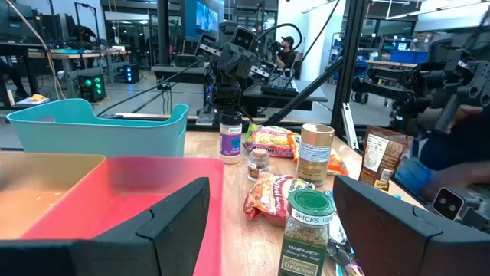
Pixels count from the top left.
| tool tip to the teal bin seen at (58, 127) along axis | 25.7 centimetres |
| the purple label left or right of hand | left |
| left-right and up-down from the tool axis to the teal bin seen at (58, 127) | left: 29.6 centimetres / down: 5.3 centimetres |
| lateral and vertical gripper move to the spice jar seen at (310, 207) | right: 4.6 centimetres / down: 7.5 centimetres |
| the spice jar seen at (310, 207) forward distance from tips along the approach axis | 9.0 centimetres |
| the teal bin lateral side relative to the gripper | left |
